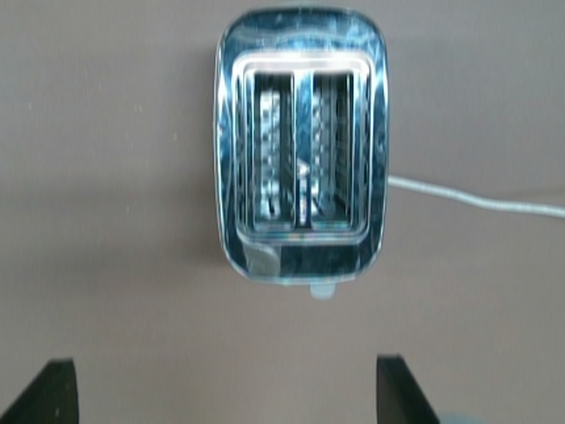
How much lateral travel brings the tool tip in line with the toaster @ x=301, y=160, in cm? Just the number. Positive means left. -5.0
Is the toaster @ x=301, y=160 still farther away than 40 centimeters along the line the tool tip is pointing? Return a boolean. false
